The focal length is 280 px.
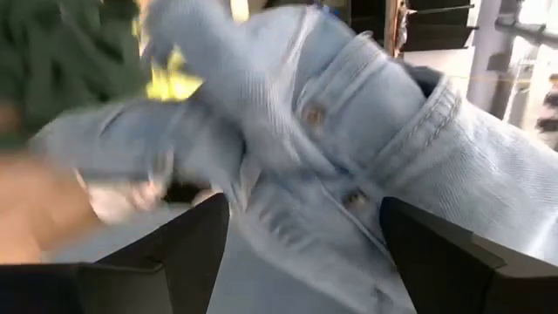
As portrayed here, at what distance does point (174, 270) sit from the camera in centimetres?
6.2

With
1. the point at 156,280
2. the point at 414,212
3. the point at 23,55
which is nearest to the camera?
the point at 156,280

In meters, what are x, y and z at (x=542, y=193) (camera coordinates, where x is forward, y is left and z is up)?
(0.105, -0.099, -0.013)

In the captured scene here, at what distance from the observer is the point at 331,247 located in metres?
0.118

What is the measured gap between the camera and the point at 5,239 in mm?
381

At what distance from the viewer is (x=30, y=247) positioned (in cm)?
40.7

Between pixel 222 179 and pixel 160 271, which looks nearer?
pixel 160 271

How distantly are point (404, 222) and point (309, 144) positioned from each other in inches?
1.85

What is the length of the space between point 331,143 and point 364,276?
0.186ft

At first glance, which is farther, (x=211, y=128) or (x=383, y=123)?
(x=211, y=128)

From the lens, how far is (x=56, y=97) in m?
0.350

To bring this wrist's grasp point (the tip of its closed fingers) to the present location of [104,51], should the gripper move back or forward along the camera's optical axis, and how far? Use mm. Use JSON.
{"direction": "forward", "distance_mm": 257}

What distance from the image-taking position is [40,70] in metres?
0.331

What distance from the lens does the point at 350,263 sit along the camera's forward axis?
0.117 m

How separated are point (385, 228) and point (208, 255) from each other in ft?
0.206

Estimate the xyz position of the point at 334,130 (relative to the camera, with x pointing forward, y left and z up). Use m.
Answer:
(0.114, -0.022, 0.012)

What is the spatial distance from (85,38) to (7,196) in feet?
0.788

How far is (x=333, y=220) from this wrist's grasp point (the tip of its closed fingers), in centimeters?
1.4

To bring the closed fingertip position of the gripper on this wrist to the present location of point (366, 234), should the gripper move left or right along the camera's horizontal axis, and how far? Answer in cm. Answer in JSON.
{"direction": "right", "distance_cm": 2.4}

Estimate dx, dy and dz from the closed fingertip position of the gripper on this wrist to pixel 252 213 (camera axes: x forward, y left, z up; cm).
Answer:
(1.8, 2.3, -0.6)

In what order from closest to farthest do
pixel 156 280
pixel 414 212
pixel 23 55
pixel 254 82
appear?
pixel 156 280 < pixel 414 212 < pixel 254 82 < pixel 23 55

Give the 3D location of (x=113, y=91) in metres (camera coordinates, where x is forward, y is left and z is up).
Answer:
(0.383, 0.229, 0.093)

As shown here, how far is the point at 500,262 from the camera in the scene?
0.060 m

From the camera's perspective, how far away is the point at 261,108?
0.114m

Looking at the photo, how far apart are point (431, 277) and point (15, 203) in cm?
51.3

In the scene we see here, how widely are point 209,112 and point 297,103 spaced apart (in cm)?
4.5

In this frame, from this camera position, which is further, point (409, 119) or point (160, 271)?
point (409, 119)
